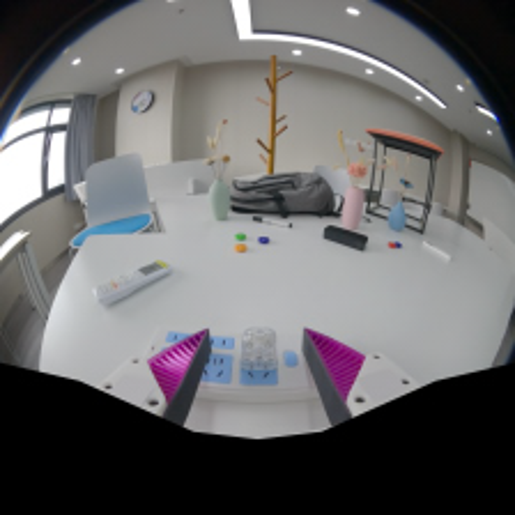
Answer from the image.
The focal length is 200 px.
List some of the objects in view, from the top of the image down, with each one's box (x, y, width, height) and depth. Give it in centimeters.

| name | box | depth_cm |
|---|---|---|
| white chair | [69, 154, 85, 97] | 91.1 |
| white chair | [313, 166, 36, 32] | 152.5 |
| gray backpack | [230, 172, 108, 46] | 74.3 |
| green vase | [209, 179, 21, 42] | 66.4 |
| pink vase | [340, 186, 23, 44] | 65.4 |
| white chair | [379, 189, 21, 18] | 204.4 |
| blue vase | [389, 202, 16, 30] | 70.2 |
| black case | [324, 225, 44, 26] | 55.1 |
| white remote control | [92, 260, 80, 46] | 27.2 |
| white blue power strip | [147, 326, 170, 76] | 17.4 |

